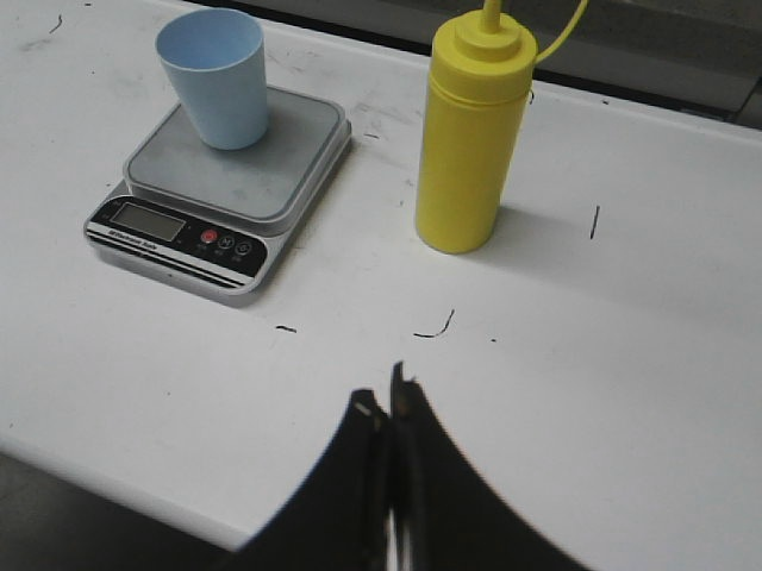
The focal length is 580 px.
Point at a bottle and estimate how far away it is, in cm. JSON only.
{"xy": [485, 56], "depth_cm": 32.9}
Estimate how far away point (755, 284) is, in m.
0.45
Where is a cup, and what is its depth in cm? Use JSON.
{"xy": [210, 50], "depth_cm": 44.7}
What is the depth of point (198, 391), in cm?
39.0
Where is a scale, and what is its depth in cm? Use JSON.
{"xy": [199, 219], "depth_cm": 44.9}
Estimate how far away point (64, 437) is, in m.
0.37
